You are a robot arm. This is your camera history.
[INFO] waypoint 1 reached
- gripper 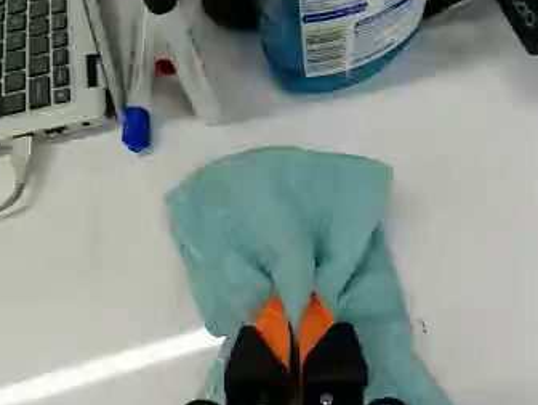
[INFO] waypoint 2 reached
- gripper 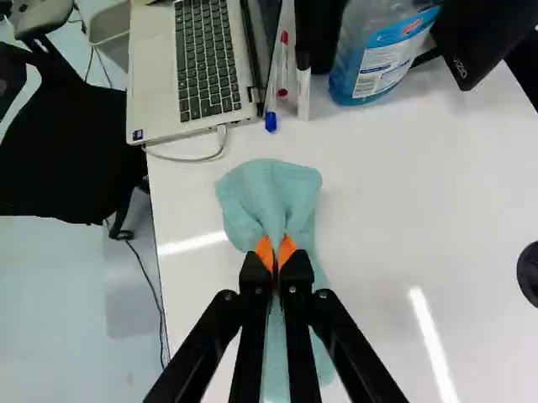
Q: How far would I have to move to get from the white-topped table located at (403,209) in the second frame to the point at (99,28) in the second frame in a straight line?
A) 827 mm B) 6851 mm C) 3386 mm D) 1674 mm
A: D
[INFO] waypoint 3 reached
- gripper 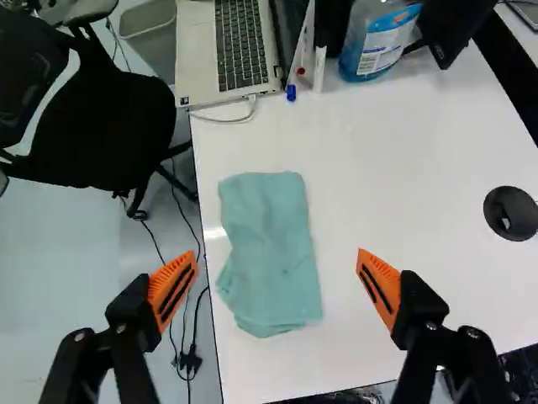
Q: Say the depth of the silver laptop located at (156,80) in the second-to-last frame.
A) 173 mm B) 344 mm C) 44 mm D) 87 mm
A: B
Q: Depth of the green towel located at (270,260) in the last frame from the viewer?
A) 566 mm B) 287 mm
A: B
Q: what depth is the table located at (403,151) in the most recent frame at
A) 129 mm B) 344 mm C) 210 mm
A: B
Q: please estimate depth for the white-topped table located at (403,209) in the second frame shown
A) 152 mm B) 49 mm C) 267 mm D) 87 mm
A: C
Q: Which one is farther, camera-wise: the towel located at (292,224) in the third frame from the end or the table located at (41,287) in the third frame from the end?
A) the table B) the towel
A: A
